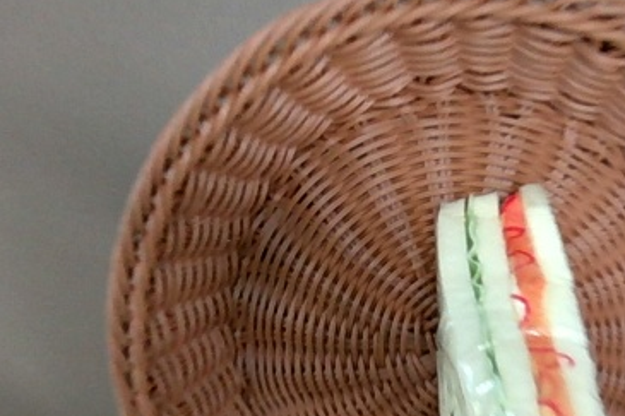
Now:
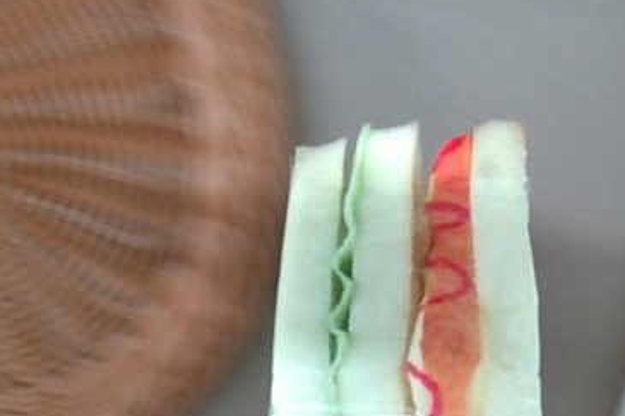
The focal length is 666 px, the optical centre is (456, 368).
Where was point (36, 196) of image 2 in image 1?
out of view
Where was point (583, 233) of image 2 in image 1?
out of view
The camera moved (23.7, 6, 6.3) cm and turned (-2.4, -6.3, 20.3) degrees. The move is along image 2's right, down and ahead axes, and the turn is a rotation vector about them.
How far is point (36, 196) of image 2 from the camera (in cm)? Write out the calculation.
Match in image 1: out of view, so can't triangulate
Depth ≈ 25.9 cm
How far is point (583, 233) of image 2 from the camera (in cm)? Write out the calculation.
Match in image 1: out of view, so can't triangulate
Depth ≈ 28.5 cm
